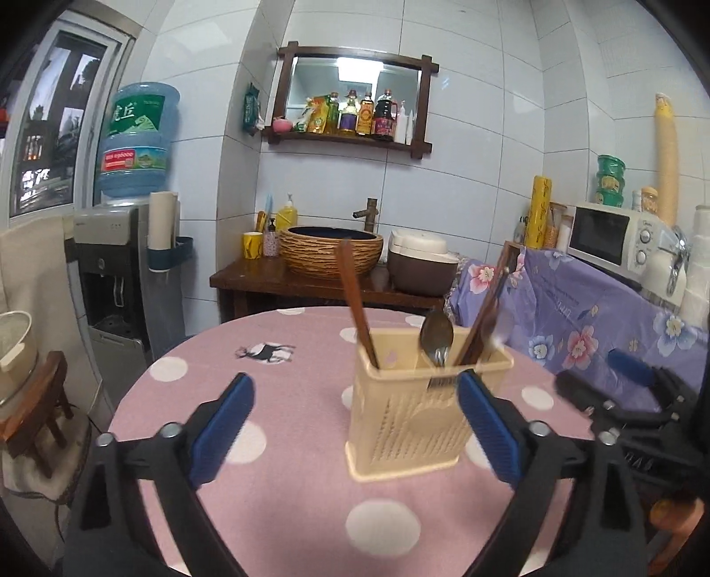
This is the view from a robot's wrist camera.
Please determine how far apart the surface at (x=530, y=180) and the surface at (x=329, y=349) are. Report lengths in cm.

140.6 cm

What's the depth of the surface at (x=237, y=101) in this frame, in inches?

28.1 in

